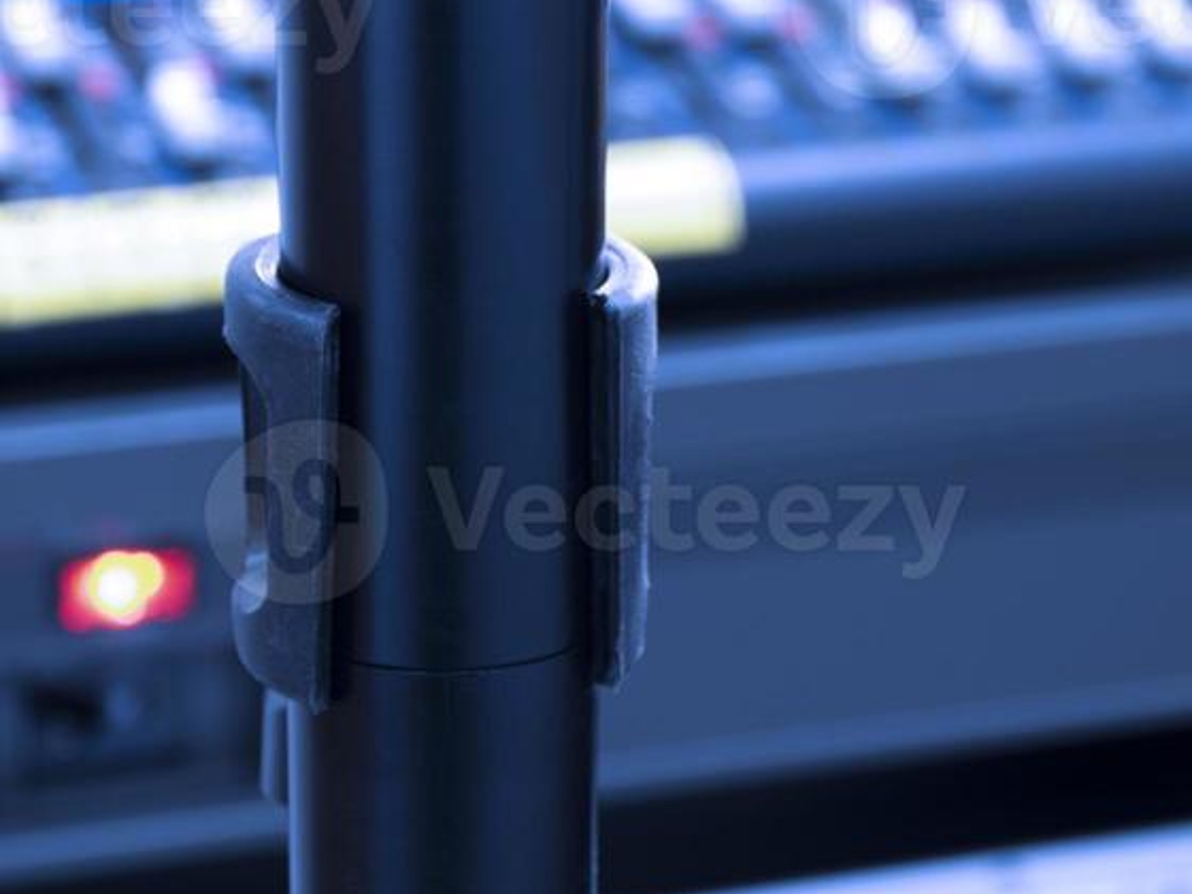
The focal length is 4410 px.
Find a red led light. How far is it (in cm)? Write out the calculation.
Position in the image: (126, 590)
Edge pixels: (58, 601), (194, 577)
Size in pixels = sqrt((194 - 58)^2 + (601 - 577)^2) = 138 px
Real size ≈ 2.8 cm
Depth = focal length * real size / size in pixels = 4410 * 2.8 / 138 = 89.5 cm
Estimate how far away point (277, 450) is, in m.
0.478
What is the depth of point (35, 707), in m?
0.910
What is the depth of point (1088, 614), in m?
0.970
